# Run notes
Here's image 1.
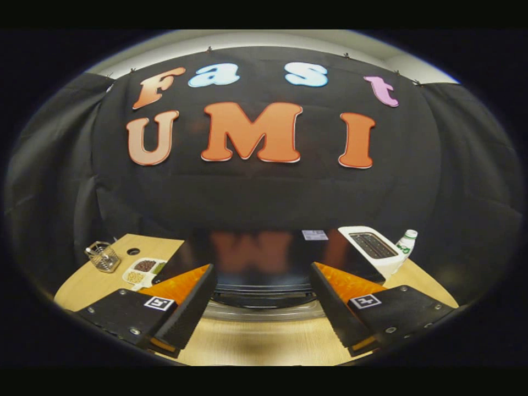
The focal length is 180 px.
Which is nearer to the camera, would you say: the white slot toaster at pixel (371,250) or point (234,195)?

the white slot toaster at pixel (371,250)

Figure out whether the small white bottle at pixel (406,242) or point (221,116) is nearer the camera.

the small white bottle at pixel (406,242)

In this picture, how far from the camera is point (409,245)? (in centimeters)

43.0 cm

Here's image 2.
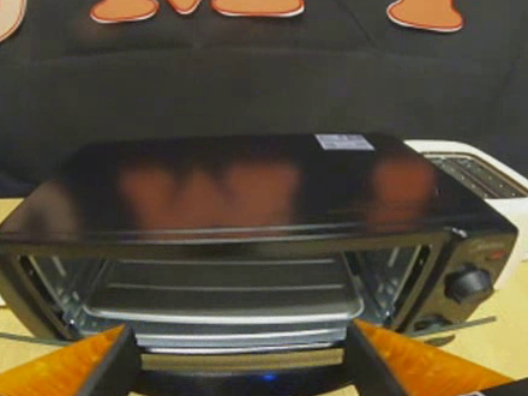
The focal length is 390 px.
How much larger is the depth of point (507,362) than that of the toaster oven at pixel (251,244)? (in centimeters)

9.5 cm

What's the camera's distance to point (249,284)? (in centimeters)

39.7 cm

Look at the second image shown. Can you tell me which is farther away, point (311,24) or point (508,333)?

point (311,24)

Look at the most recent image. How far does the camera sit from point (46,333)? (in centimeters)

27.5 cm

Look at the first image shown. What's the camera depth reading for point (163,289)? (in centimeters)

9.0 cm

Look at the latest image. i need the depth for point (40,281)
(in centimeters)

26.3 cm

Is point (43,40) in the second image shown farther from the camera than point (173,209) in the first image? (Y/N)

N

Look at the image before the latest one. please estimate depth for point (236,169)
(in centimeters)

71.0 cm

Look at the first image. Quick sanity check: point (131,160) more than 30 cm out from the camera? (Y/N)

Y

